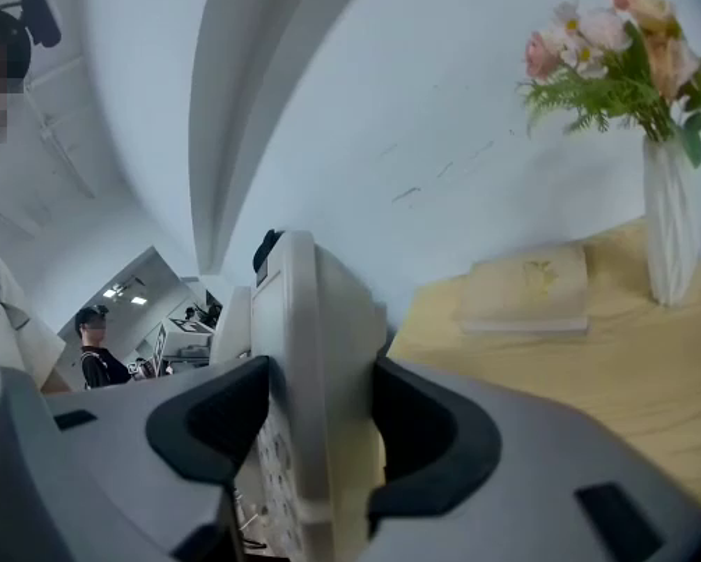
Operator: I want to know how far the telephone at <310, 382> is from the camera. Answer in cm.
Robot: About 7.8cm.
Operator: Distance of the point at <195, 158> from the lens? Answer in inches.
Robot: Roughly 19.8in.
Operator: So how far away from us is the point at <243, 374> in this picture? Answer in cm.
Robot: 7.2cm or so.
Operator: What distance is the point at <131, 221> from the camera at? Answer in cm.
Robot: Estimated at 172.8cm.
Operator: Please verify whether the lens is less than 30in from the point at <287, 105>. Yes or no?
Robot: yes
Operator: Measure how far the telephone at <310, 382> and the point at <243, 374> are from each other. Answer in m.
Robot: Looks like 0.026m.
